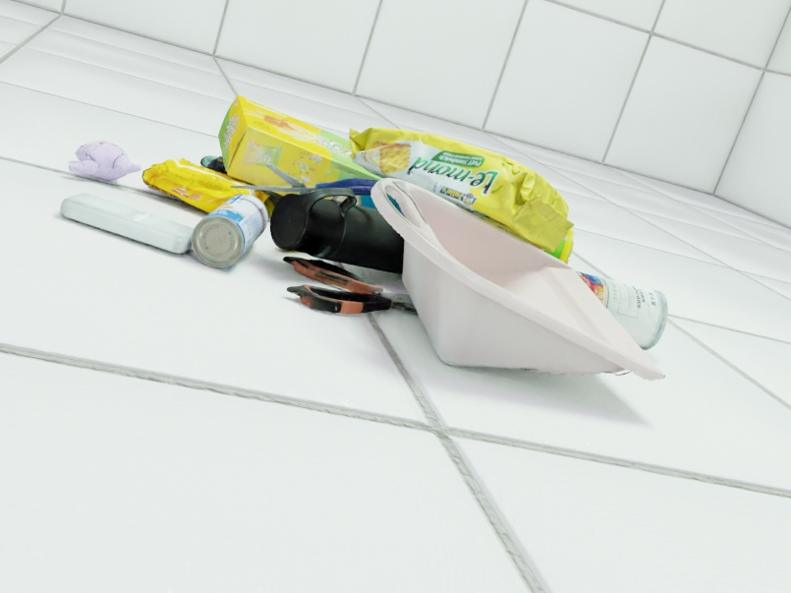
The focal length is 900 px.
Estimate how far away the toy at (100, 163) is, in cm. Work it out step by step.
Edges: (75, 154), (140, 169)
Real span ≈ 8.1 cm
Apparent span = sqrt((140 - 75)^2 + (169 - 154)^2) = 67 px
Distance from the camera = focal length * real span / apparent span = 900 * 8.1 / 67 = 108.8 cm
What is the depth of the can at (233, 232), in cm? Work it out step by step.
Edges: (260, 199), (199, 261)
Real span ≈ 9.1 cm
Apparent span = sqrt((260 - 199)^2 + (261 - 199)^2) = 87 px
Distance from the camera = focal length * real span / apparent span = 900 * 9.1 / 87 = 94.1 cm
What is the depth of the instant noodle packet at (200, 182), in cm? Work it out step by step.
Edges: (159, 162), (268, 214)
Real span ≈ 14.7 cm
Apparent span = sqrt((268 - 159)^2 + (214 - 162)^2) = 121 px
Distance from the camera = focal length * real span / apparent span = 900 * 14.7 / 121 = 109.3 cm
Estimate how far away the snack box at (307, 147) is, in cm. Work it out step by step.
Edges: (224, 117), (377, 178)
Real span ≈ 21.7 cm
Apparent span = sqrt((377 - 224)^2 + (178 - 117)^2) = 165 px
Distance from the camera = focal length * real span / apparent span = 900 * 21.7 / 165 = 118.4 cm
